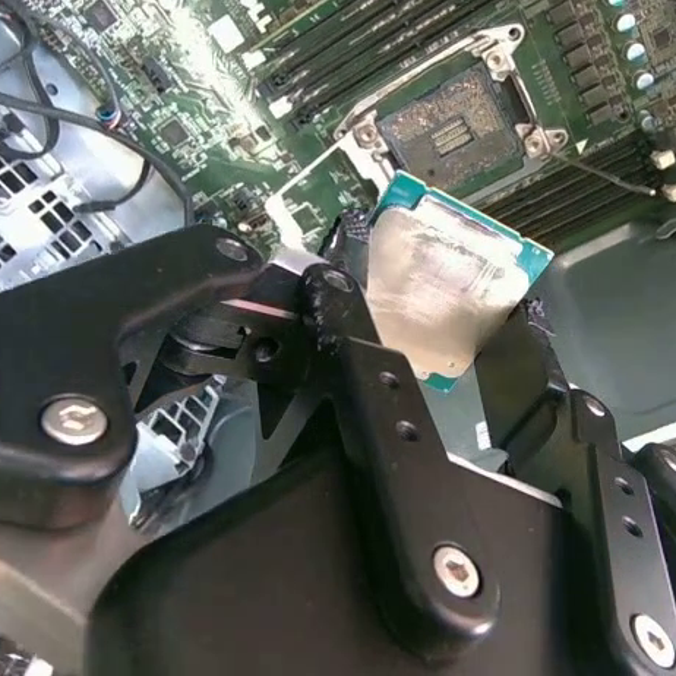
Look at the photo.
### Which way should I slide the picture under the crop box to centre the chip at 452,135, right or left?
Left.

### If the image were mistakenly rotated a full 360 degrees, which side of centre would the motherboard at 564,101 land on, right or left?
Right.

